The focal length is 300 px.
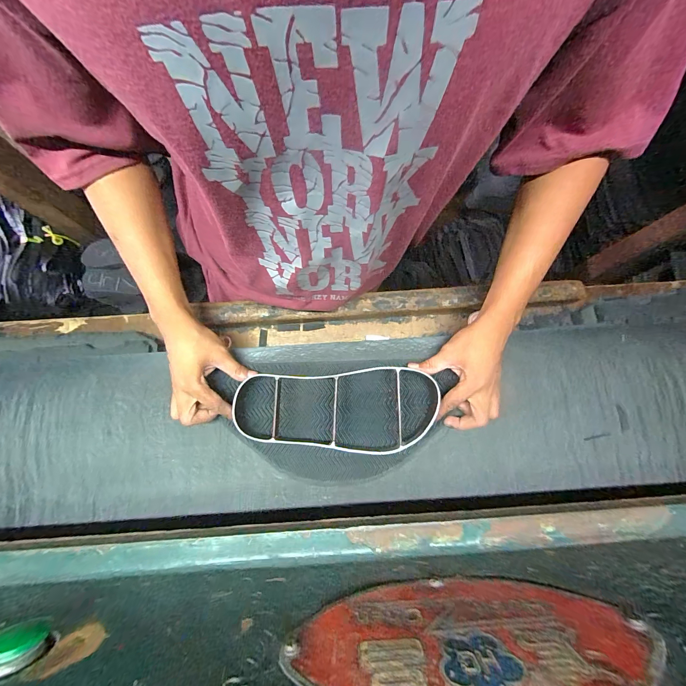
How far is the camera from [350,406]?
1.403 ft

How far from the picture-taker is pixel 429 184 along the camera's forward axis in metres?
0.263

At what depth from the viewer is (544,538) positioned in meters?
0.304

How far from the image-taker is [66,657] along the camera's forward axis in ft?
0.673

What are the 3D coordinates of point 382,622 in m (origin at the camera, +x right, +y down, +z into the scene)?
(0.029, 0.203, 0.217)

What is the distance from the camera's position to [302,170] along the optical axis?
9.44 inches

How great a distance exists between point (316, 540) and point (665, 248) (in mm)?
1443

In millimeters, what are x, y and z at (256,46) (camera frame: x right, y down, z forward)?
(-46, -158, 159)

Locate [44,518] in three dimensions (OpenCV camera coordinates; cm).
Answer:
(-39.5, 23.2, 39.5)

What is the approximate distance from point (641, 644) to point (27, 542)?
0.545 m

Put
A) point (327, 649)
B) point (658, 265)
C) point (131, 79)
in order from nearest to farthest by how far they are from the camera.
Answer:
1. point (131, 79)
2. point (327, 649)
3. point (658, 265)

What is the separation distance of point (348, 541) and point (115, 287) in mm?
1123

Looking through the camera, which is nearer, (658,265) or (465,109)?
(465,109)

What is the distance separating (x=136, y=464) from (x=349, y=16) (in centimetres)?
50.8

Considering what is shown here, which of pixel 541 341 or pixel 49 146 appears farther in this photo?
pixel 541 341

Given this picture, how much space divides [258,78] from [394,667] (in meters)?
0.357

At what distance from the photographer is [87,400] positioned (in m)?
0.426

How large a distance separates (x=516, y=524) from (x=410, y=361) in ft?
0.735

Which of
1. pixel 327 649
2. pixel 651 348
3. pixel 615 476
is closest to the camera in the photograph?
pixel 327 649

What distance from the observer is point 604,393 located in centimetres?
43.1

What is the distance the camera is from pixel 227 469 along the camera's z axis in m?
0.415

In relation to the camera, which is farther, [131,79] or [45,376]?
[45,376]

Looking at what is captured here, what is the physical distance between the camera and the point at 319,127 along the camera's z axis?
204mm
